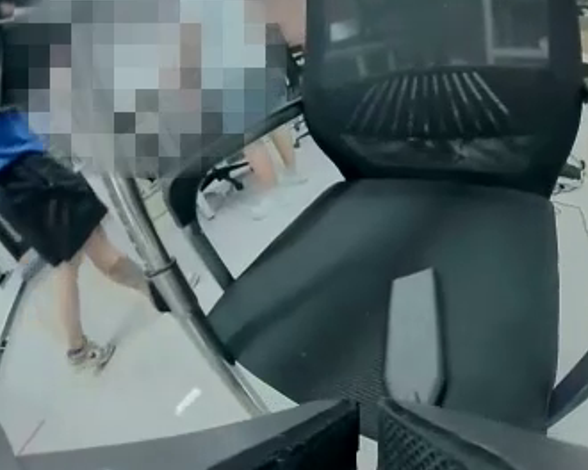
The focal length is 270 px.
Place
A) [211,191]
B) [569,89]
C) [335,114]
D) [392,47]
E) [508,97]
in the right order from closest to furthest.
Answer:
[569,89], [508,97], [392,47], [335,114], [211,191]

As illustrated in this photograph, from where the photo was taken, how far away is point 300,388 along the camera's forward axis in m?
0.284

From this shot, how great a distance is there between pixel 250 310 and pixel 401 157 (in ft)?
1.288

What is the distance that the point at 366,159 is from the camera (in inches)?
21.51

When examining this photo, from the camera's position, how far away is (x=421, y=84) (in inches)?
15.98

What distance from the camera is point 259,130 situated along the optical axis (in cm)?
50.0

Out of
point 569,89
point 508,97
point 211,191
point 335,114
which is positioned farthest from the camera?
point 211,191

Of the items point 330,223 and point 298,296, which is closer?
point 298,296

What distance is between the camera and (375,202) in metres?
0.499

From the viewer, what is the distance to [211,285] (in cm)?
146.9

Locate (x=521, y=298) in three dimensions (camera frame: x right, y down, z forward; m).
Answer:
(0.261, 0.069, 0.237)

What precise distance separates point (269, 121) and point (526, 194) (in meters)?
0.486

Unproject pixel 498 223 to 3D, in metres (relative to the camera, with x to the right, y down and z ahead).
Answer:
(0.303, -0.026, 0.335)

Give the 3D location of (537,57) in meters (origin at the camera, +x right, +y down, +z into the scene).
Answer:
(0.310, -0.263, 0.247)

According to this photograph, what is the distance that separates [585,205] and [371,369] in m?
1.355

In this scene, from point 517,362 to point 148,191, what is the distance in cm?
297.4

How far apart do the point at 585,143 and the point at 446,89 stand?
1.443 meters

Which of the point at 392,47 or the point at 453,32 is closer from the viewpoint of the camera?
the point at 453,32

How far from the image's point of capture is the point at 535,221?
30.8 cm

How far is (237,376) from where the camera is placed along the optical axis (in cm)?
35.4

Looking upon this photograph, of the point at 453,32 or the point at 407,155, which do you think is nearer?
the point at 453,32

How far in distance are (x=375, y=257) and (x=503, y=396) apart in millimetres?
252

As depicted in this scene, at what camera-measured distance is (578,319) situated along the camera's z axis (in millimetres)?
501
